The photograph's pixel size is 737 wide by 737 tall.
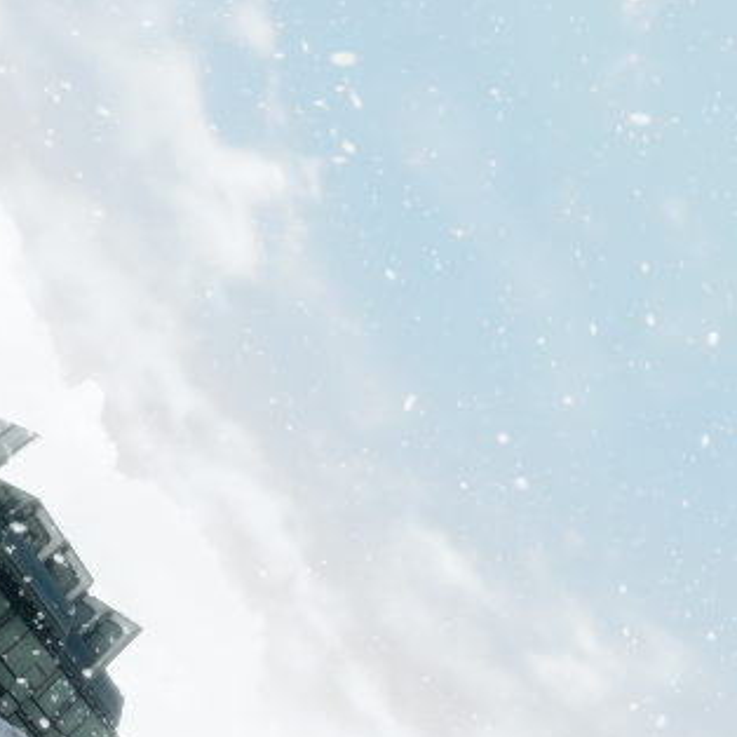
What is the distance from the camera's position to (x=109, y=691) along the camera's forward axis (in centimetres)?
2525

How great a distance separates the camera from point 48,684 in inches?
894

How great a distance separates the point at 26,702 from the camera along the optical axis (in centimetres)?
2233

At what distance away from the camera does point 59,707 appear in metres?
23.1

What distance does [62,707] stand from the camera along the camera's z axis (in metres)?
23.1

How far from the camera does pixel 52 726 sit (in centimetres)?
2302
